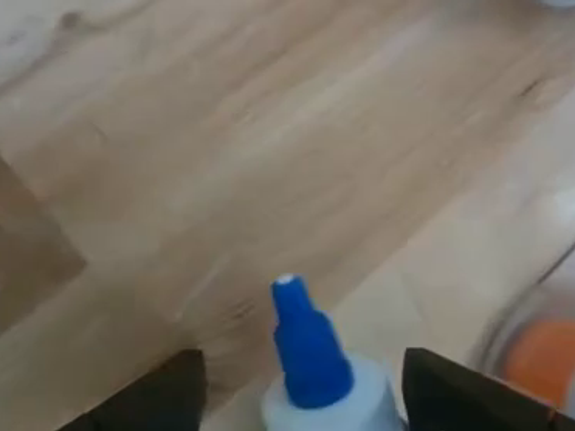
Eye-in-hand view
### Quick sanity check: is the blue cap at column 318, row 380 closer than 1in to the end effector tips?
Yes.

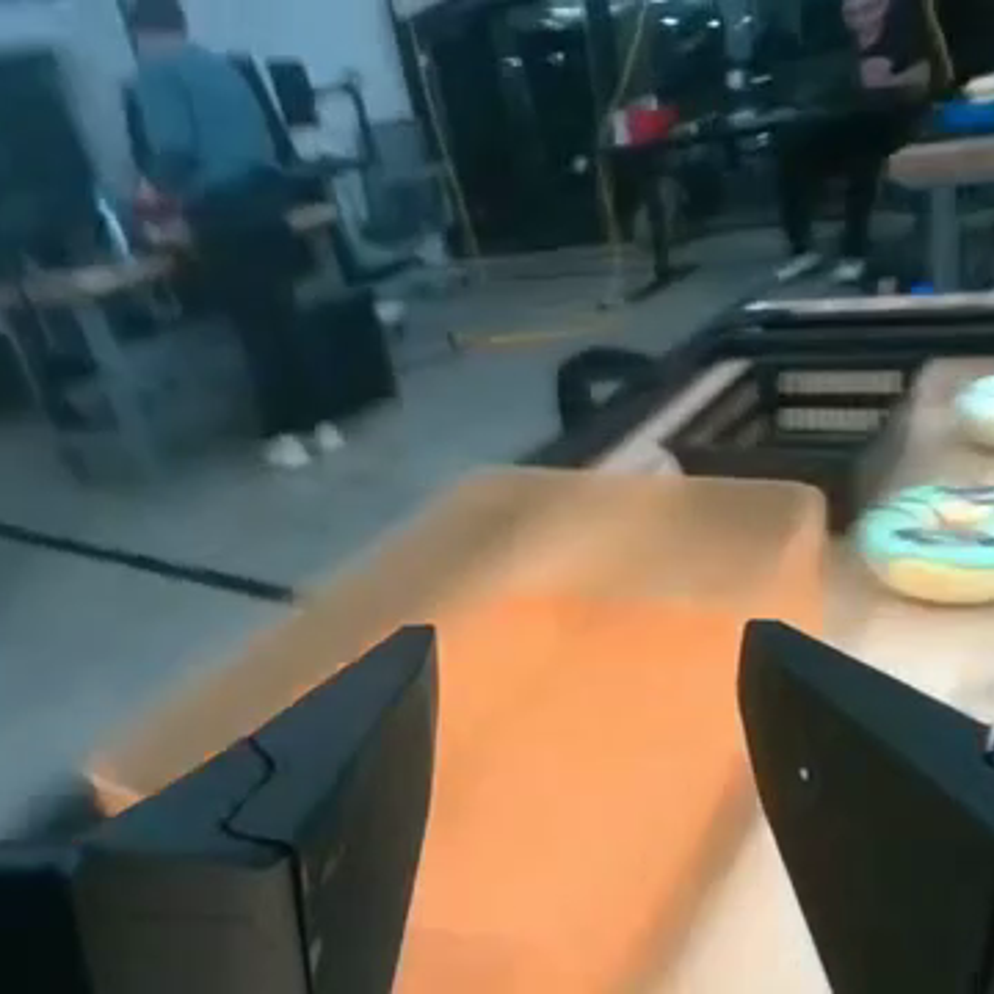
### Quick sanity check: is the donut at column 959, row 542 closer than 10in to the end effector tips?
No.

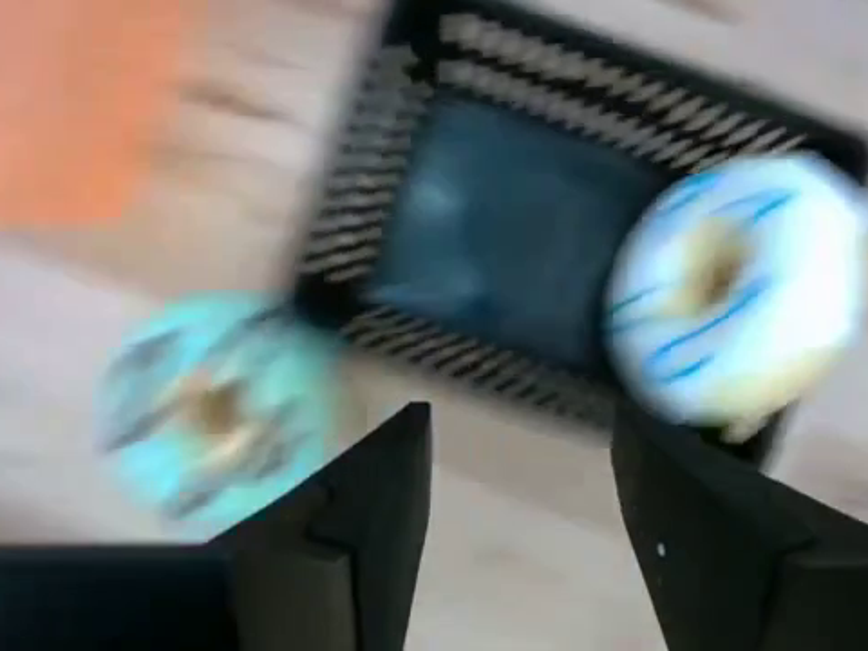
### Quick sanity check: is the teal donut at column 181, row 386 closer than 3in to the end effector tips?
No.

